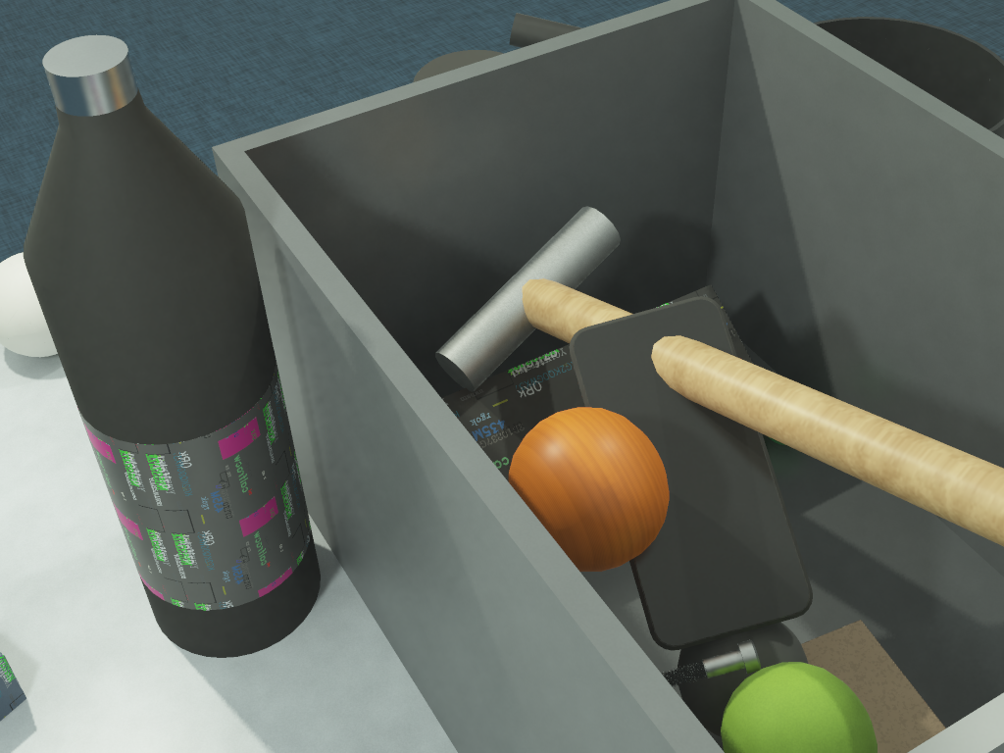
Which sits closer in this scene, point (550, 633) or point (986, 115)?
point (550, 633)

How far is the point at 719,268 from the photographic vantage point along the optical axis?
782 millimetres

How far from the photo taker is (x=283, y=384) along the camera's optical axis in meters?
0.630

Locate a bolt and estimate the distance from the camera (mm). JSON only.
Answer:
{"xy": [718, 665], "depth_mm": 503}

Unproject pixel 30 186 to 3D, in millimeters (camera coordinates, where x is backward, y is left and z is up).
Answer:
(-2093, 780, 314)

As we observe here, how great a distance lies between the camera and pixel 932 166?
587 mm

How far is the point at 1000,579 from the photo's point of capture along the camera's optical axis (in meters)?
0.651

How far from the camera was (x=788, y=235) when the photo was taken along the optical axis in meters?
0.706

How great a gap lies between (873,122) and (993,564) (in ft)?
0.778

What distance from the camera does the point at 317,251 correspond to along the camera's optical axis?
20.27 inches

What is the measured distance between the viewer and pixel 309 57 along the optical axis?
93.59 inches

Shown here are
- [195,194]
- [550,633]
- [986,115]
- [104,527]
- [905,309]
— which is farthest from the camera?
[986,115]

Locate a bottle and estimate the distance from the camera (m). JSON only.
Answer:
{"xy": [170, 361], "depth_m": 0.499}

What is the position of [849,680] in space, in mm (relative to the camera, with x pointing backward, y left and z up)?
(-557, -153, -134)

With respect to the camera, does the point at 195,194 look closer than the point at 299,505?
Yes

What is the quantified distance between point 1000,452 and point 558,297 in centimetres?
23.0

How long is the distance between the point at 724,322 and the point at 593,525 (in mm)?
127

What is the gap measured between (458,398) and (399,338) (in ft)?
0.254

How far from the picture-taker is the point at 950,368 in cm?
62.8
